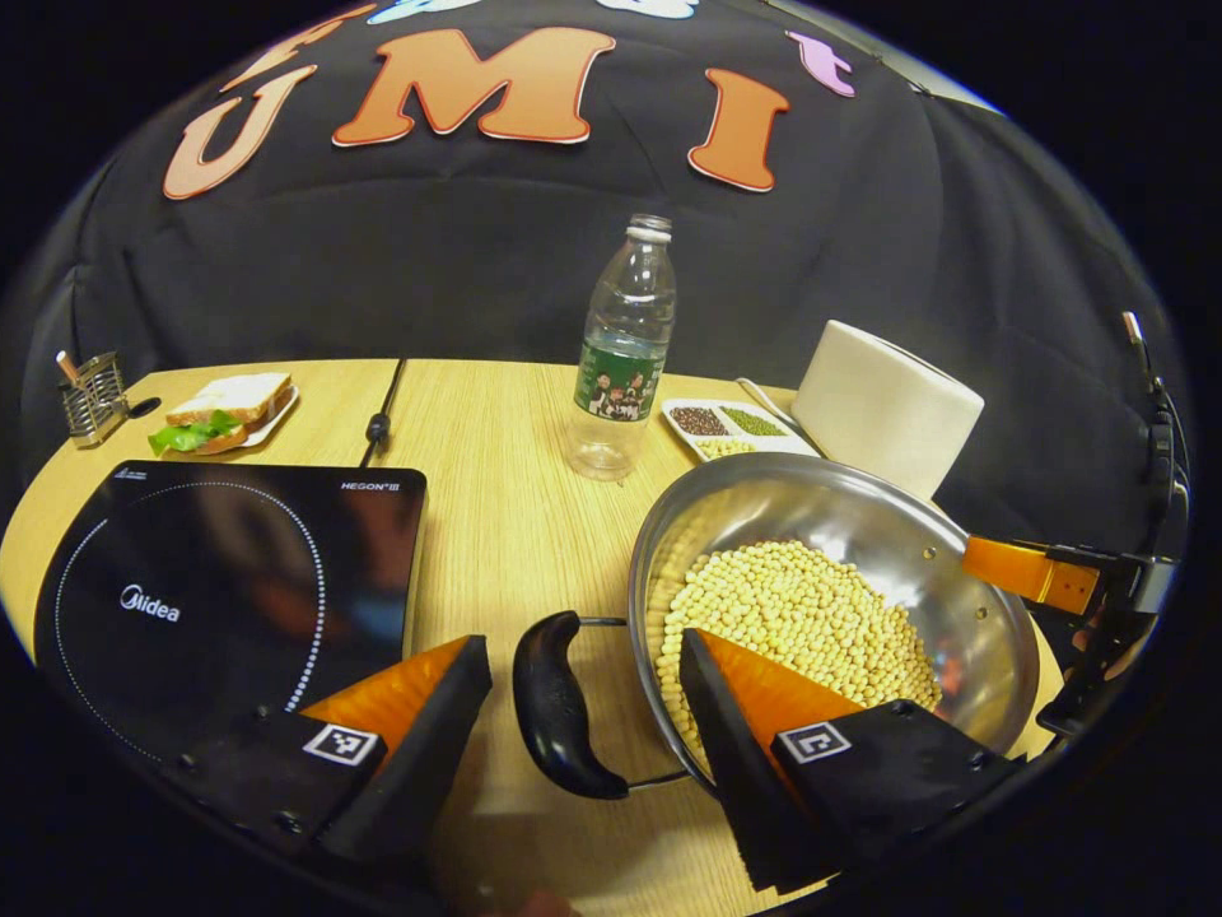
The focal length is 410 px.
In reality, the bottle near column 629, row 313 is 0.06 m wide.
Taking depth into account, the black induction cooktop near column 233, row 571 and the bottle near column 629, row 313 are 0.29 m apart.
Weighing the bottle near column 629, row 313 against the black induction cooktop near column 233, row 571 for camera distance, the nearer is the black induction cooktop.
